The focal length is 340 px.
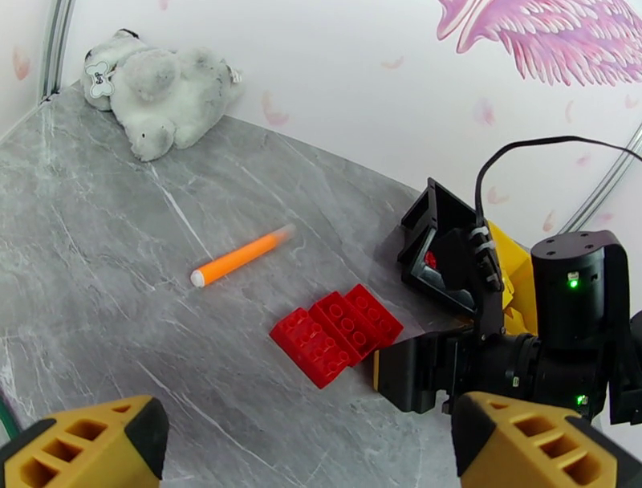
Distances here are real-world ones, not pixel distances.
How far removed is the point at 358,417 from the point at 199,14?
21.00 inches

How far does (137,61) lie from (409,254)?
395 mm

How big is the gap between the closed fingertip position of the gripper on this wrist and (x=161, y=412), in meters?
0.050

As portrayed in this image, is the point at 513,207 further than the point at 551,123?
Yes

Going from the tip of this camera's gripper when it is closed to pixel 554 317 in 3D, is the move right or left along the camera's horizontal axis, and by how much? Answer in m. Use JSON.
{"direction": "right", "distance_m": 0.144}

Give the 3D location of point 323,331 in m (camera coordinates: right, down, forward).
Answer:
(0.010, 0.067, 0.278)

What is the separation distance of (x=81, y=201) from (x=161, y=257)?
0.356ft

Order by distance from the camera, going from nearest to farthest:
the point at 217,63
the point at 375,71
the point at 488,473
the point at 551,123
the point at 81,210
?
the point at 488,473 < the point at 81,210 < the point at 217,63 < the point at 375,71 < the point at 551,123

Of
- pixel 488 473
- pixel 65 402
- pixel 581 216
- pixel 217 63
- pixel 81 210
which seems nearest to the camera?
pixel 488 473

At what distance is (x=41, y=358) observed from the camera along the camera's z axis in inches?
6.60

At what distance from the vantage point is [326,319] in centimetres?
28.6

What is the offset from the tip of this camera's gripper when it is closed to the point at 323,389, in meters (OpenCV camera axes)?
(0.007, 0.065, 0.172)

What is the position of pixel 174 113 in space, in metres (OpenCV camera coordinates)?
(-0.161, -0.162, 0.349)

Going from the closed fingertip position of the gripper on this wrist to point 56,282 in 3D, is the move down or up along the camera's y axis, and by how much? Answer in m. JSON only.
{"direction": "up", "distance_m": 0.024}

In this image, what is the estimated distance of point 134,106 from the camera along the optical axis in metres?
0.326

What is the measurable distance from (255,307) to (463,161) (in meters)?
0.492

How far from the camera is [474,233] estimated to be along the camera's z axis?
0.241 meters

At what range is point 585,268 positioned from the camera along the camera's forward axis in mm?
139

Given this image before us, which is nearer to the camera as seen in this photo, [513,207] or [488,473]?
[488,473]

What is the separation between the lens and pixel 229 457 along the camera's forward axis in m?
0.193

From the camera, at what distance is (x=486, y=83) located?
18.26 inches

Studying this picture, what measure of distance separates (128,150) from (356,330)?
32.5cm

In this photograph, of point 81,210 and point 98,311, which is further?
point 81,210

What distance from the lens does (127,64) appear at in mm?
296

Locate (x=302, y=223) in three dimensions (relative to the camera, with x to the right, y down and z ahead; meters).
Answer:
(-0.011, -0.032, 0.394)

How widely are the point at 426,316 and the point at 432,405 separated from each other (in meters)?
0.162

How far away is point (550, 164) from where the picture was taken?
0.577 m
